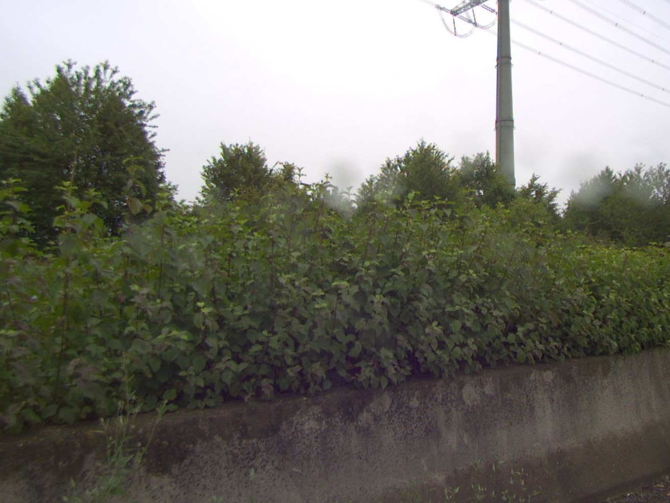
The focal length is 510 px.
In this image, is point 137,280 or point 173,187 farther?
point 173,187

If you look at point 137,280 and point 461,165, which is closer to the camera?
point 137,280

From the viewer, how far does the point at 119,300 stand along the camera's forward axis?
2.31m

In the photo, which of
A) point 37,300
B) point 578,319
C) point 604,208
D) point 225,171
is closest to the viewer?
point 37,300

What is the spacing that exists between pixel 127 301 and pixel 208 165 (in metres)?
30.9

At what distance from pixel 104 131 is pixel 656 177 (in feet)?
130

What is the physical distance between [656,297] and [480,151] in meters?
41.5

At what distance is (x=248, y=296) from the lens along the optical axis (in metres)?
2.50

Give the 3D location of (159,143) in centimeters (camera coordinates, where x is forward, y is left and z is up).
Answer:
(2986, 1012, 601)

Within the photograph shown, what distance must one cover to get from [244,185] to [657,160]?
33323mm

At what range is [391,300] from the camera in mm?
2964

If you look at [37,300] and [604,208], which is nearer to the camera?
[37,300]

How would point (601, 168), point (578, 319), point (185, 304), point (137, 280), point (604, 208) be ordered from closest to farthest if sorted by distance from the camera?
point (137, 280), point (185, 304), point (578, 319), point (604, 208), point (601, 168)

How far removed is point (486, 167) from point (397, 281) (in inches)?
1687

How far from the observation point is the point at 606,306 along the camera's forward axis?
3422 mm

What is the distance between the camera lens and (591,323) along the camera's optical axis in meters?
3.45

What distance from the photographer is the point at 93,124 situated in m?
24.3

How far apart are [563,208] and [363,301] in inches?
1980

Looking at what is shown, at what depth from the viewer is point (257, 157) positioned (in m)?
33.5

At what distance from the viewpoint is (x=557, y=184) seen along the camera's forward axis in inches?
1750

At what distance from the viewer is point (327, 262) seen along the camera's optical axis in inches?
114

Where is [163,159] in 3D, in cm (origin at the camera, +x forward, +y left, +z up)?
(3034, 1009, 520)

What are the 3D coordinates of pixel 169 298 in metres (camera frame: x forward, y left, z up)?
(2.41, 0.77, -0.21)
